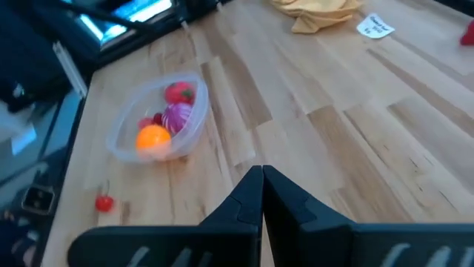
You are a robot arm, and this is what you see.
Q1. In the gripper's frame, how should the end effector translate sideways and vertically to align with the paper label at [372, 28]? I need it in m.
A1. Right: 0.206 m, up: 0.081 m.

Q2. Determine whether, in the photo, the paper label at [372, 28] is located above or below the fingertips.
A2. Above.

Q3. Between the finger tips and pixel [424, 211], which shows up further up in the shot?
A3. The finger tips.

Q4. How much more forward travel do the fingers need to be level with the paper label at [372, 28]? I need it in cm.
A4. ~33.9 cm.

